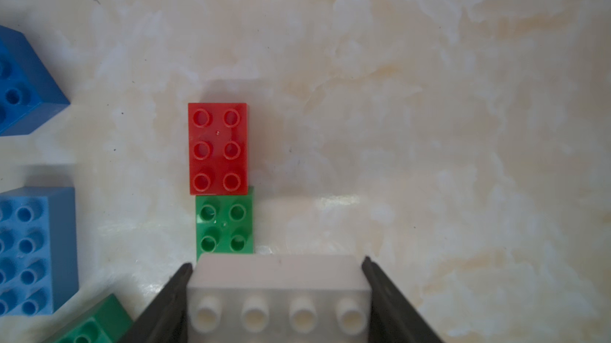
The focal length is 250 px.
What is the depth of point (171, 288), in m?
0.078
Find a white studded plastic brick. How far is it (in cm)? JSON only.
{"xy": [279, 312], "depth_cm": 7.6}
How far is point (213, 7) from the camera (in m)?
0.151
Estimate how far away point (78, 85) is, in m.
0.150
